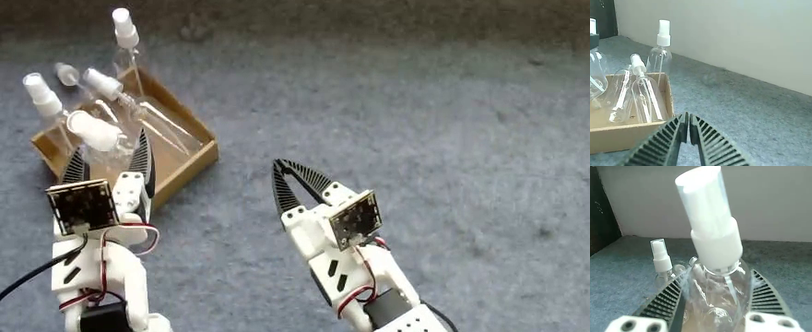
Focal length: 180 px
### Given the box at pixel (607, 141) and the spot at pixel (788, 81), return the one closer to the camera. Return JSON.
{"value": "box at pixel (607, 141)"}

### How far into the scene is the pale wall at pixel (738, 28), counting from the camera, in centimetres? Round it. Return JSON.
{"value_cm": 44}

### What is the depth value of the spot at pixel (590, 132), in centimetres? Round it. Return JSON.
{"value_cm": 22}

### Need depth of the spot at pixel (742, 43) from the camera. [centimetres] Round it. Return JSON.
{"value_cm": 45}

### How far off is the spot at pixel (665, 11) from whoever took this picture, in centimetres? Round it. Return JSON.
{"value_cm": 54}

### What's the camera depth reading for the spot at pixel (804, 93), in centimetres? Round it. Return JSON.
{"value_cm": 41}

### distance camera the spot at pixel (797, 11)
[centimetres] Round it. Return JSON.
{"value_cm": 36}

